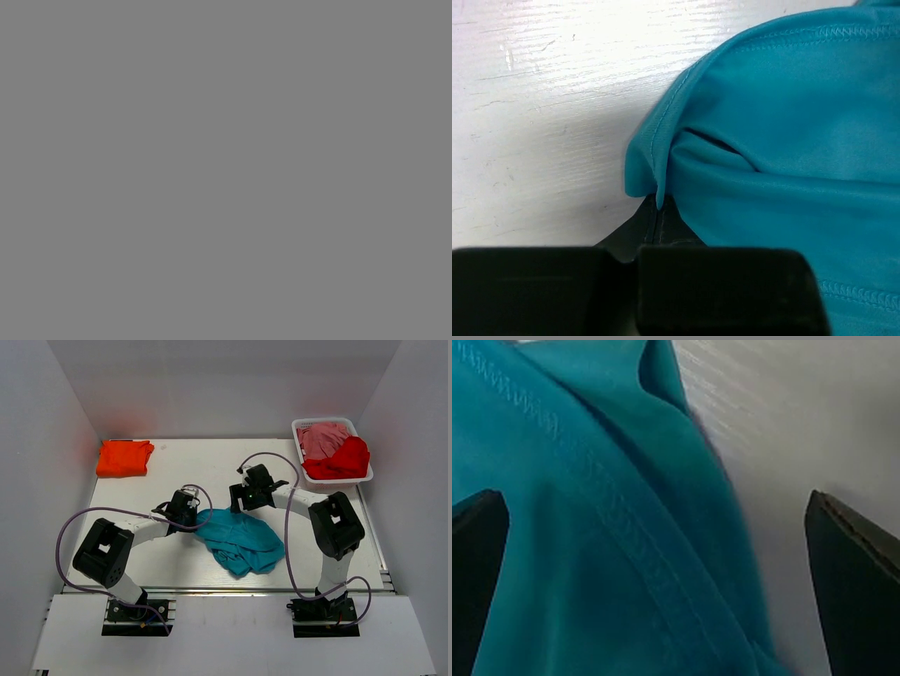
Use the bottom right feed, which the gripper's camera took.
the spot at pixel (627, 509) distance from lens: 16.0 centimeters
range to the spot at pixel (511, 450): 16.6 centimeters
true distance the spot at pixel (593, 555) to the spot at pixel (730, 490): 4.0 centimeters
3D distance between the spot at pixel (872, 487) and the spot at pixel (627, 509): 6.4 centimeters
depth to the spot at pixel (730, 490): 16.4 centimeters
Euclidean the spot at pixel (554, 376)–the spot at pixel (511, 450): 2.4 centimeters
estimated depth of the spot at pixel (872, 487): 15.7 centimeters
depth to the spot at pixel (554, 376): 16.1 centimeters
